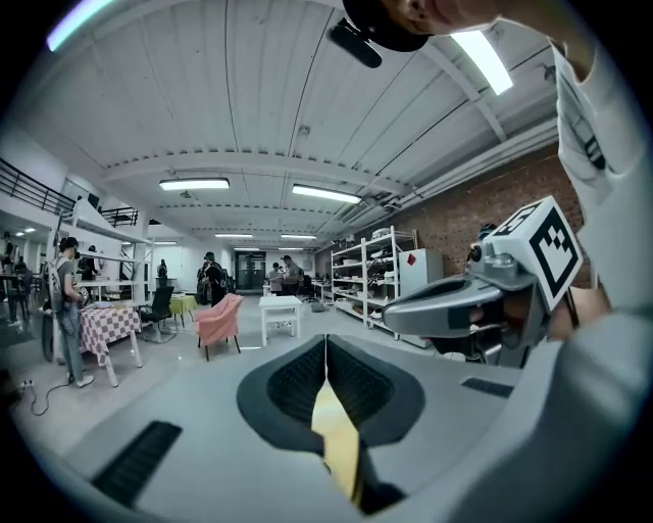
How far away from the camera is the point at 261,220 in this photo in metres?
4.361

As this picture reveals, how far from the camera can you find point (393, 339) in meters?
2.480

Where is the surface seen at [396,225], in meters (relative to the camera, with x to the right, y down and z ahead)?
(1.602, -0.813, 3.294)

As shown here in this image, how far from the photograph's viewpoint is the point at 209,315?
1937 mm

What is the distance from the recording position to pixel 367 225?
4319 millimetres

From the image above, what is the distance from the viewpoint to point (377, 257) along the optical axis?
3049 millimetres

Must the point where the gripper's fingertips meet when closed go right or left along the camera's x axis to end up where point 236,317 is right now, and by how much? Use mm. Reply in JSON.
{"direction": "left", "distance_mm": 1364}

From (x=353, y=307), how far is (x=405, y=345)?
1.959m

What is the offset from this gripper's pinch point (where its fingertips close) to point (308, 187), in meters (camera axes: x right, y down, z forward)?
(-0.278, -1.194, 2.145)

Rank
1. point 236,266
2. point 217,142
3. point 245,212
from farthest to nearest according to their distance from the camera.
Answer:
point 236,266 → point 245,212 → point 217,142

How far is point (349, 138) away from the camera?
65.87 inches

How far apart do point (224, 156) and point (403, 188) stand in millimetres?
3097

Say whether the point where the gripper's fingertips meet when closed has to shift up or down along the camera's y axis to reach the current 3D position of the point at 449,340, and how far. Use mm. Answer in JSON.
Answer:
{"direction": "down", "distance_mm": 32}

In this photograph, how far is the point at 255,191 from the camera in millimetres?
2852

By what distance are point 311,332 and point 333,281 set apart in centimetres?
232.9

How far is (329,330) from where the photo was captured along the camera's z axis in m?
3.156

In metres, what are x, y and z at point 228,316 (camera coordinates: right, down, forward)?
(-1.385, 0.783, 1.905)

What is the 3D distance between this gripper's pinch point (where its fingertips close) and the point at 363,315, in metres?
3.582

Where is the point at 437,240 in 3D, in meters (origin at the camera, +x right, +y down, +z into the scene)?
(1.951, -0.358, 2.362)

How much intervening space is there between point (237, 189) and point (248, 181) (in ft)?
1.339

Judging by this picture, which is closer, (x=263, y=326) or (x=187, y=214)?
(x=263, y=326)

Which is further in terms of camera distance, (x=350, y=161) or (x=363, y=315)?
(x=363, y=315)

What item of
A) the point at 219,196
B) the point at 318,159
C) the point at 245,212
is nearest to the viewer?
the point at 318,159

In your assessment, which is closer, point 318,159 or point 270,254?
point 318,159

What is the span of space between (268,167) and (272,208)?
1.919 m

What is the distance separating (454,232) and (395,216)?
146.6cm

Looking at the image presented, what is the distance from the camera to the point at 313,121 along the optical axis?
1398mm
